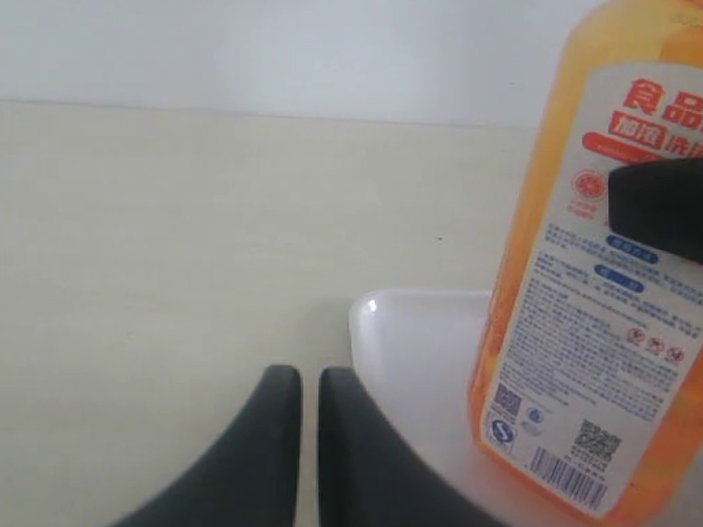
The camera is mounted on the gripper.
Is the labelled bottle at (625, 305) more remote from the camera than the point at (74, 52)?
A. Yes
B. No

B.

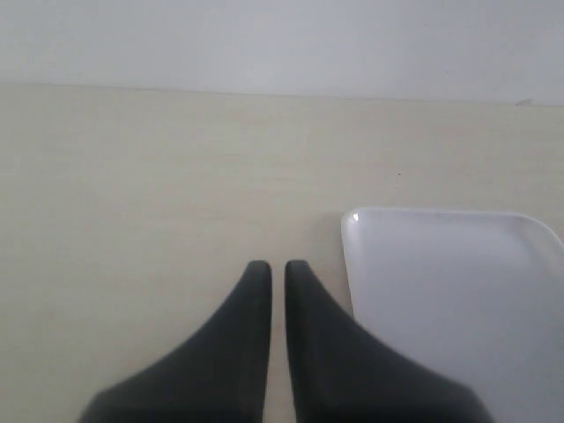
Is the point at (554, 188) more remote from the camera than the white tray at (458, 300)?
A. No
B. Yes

B.

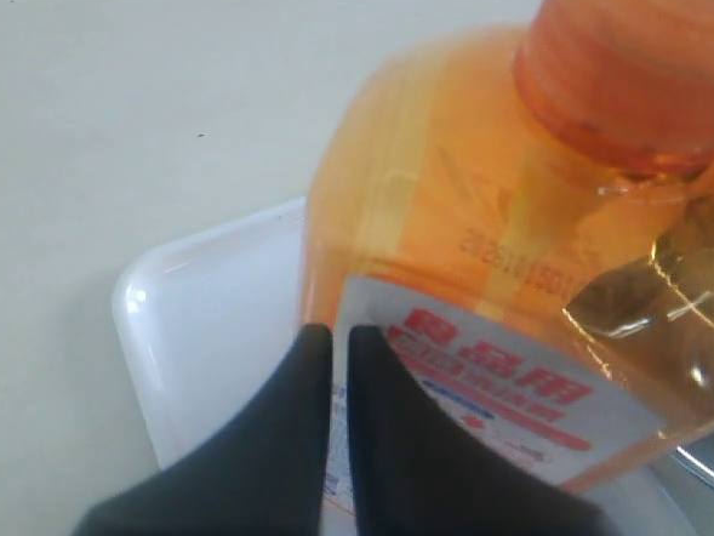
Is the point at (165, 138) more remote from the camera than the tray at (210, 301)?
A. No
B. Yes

B.

